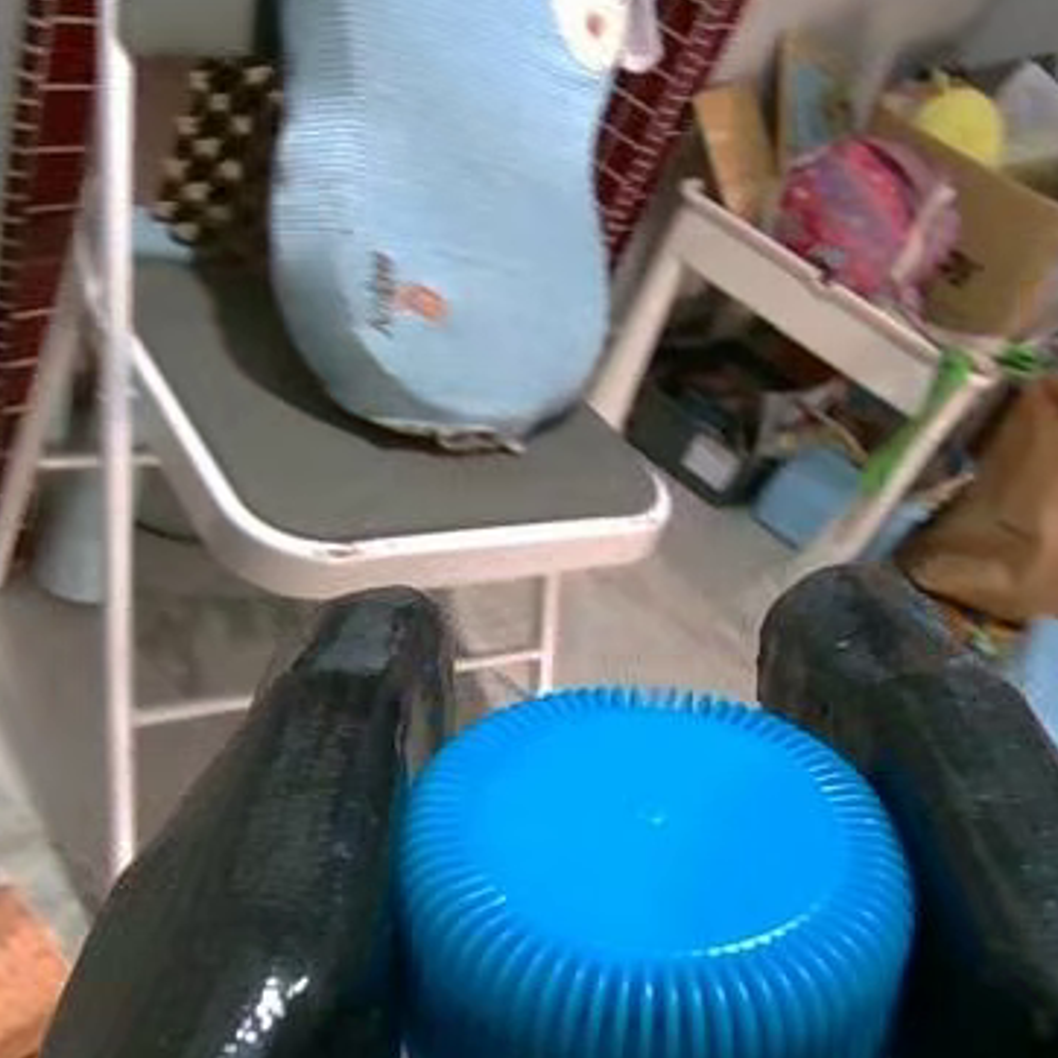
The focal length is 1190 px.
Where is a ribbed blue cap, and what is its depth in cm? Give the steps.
Pixel: (650, 945)
Opposite edges: (407, 971), (901, 987)
Apparent size = sqrt((901 - 407)^2 + (987 - 971)^2) = 494 px
Actual size ≈ 2.7 cm
Distance = focal length * actual size / apparent size = 1190 * 2.7 / 494 = 6.5 cm
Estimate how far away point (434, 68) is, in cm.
83.1
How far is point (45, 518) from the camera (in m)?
1.146
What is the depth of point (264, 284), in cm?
95.6
